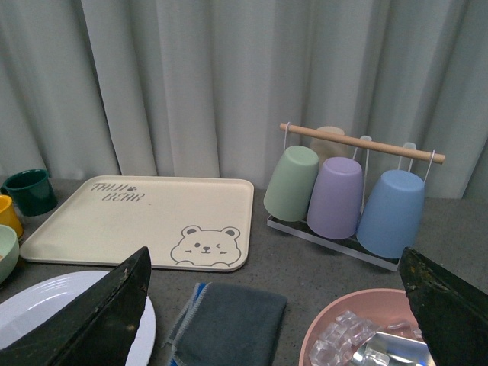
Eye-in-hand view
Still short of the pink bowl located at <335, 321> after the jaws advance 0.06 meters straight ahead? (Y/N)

Y

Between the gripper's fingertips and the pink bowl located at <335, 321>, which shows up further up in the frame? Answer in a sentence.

In the frame, the gripper's fingertips appear further up.

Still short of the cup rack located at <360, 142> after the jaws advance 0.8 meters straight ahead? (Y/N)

N

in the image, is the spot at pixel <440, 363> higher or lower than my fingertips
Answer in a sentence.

The spot at pixel <440, 363> is lower in the image.

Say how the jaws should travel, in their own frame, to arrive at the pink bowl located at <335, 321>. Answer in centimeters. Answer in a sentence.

The hand-frame displacement from the fingertips to the pink bowl located at <335, 321> is 8.3 centimeters to the right, 19.8 centimeters down and 11.9 centimeters forward.

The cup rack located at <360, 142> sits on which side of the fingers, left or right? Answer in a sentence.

The cup rack located at <360, 142> is positioned to the gripper's right.

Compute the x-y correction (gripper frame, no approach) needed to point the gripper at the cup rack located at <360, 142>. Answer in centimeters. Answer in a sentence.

The sideways and vertical offset from the gripper's axis to the cup rack located at <360, 142> is 17.4 centimeters to the right and 10.9 centimeters down.

